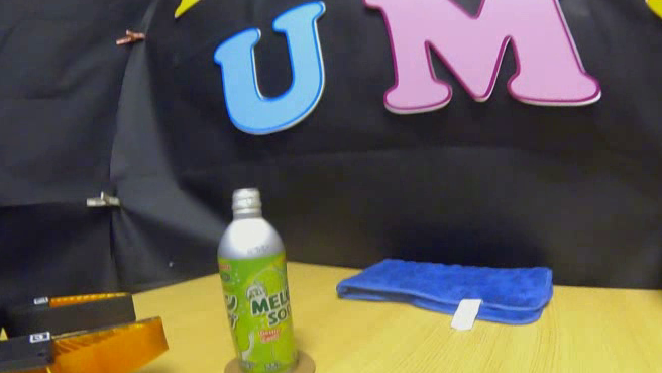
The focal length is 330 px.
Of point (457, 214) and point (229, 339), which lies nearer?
point (229, 339)

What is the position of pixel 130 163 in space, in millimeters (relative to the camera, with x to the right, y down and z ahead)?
(-725, -132, 1020)

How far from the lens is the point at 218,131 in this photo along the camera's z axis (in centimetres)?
88.7

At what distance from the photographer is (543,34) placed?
1.304ft

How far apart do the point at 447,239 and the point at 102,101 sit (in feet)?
4.240

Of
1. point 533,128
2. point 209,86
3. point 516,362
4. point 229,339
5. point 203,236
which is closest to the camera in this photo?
point 516,362

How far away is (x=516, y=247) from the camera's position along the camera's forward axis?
501 mm

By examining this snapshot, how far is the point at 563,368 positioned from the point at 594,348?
0.068 m

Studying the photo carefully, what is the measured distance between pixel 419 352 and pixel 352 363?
0.257ft

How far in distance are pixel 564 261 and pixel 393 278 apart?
0.326 metres

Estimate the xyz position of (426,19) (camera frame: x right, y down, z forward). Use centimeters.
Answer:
(16.4, -36.4, 51.4)

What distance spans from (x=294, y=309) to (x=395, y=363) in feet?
0.786

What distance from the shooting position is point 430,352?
0.999 feet

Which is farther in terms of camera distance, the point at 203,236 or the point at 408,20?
the point at 203,236

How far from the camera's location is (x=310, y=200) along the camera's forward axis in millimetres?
749

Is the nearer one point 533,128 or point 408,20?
point 533,128

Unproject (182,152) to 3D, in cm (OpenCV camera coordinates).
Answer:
(-49.9, -15.0, 101.1)

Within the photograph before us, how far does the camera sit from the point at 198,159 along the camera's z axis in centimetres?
96.4

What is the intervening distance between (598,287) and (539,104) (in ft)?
1.260

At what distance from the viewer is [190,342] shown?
0.351m

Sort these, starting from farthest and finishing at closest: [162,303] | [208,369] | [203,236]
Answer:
[203,236], [162,303], [208,369]

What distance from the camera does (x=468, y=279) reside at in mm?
513

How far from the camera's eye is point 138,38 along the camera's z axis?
108.0 cm
